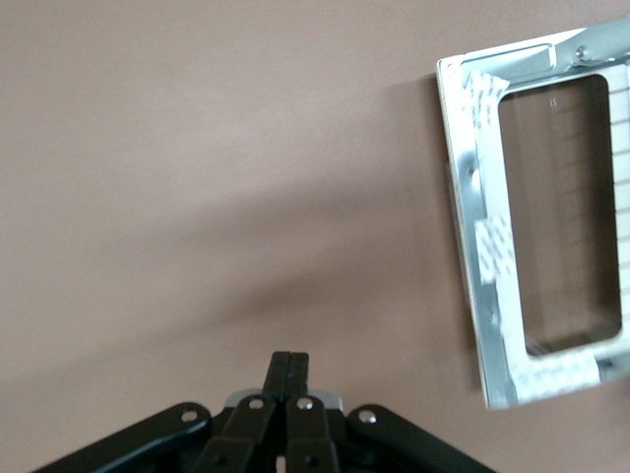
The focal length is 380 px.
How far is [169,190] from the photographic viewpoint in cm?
29.9

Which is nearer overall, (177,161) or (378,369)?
(177,161)

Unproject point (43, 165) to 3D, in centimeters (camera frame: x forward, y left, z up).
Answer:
(28.5, 20.9, 5.5)

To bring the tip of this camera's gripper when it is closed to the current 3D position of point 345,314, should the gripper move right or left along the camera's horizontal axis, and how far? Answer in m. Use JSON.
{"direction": "right", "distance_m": 0.032}

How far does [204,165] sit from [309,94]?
100 mm

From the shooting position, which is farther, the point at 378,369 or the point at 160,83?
the point at 378,369

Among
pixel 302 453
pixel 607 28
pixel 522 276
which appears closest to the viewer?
pixel 302 453

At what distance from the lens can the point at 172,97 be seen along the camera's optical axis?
0.288m

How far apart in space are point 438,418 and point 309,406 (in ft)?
1.009

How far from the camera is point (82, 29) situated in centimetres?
27.4

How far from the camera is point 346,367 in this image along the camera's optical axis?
1.116 ft

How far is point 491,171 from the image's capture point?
291 millimetres

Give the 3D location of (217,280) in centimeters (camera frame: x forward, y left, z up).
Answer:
(31.4, 8.5, -3.6)

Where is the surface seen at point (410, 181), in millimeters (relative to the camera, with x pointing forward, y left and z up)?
(321, -77, 47)

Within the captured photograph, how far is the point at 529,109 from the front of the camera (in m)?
0.323

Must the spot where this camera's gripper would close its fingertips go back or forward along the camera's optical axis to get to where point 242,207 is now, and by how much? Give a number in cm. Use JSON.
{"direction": "forward", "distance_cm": 15.2}

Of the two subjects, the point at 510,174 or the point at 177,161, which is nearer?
the point at 177,161

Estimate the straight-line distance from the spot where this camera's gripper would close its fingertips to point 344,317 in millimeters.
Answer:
181

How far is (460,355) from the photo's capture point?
35.3cm

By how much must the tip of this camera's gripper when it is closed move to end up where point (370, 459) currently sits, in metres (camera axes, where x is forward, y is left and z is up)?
(-0.058, -0.023, -0.004)

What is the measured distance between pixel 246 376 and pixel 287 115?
0.224m

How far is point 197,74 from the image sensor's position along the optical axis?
288 millimetres

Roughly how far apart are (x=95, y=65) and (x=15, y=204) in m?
0.122

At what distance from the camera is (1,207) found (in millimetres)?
286

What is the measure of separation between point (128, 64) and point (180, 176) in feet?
0.295

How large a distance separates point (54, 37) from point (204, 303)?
0.226 metres

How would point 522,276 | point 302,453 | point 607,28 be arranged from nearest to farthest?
1. point 302,453
2. point 607,28
3. point 522,276
